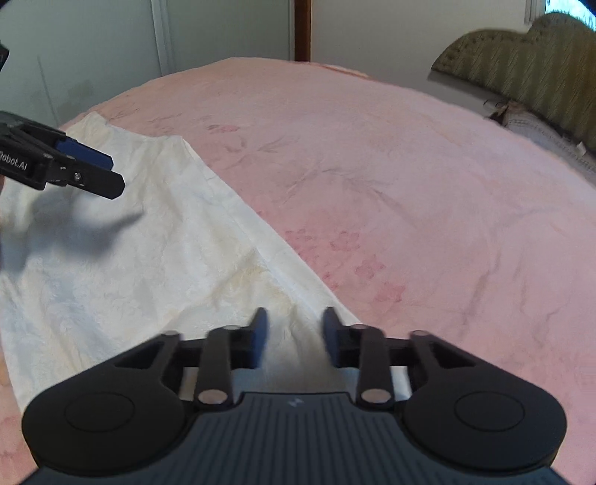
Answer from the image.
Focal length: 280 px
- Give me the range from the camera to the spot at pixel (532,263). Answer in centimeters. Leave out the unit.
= 17.3
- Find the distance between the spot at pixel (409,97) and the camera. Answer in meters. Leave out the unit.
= 0.416
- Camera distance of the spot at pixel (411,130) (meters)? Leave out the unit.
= 0.316
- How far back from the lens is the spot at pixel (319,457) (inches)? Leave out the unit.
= 1.5
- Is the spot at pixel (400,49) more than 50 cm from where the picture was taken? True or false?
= true
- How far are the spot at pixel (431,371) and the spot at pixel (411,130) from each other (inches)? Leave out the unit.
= 13.1
